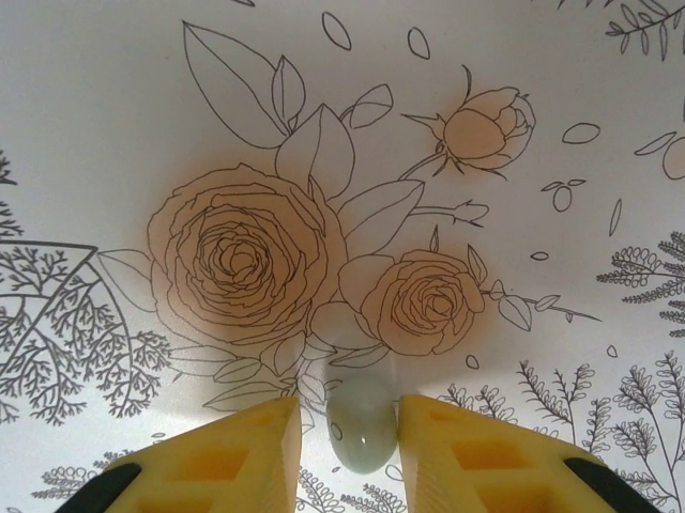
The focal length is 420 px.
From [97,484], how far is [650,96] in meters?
0.123

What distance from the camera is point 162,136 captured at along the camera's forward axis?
7.8 centimetres

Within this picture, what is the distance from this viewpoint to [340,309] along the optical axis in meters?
0.093

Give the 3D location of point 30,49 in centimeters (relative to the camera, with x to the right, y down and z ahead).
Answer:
(-5.4, -3.5, 7.1)

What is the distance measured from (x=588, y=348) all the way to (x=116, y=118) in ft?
0.388

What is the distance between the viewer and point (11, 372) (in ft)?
0.288

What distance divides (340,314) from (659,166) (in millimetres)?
78

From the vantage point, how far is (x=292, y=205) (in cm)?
8.5

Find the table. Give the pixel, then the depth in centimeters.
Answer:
[162,107], 7.6 centimeters

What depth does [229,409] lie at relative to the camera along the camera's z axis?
97 mm

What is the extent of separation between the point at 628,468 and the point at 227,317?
0.122 m

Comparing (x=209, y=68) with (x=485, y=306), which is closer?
(x=209, y=68)

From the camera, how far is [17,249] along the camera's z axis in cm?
8.0

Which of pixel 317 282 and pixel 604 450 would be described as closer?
pixel 317 282

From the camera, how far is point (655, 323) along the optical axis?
105 millimetres

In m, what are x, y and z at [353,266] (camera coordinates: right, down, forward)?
(0.002, 0.002, 0.090)

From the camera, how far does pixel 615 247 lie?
97 millimetres

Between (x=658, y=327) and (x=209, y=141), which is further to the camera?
(x=658, y=327)
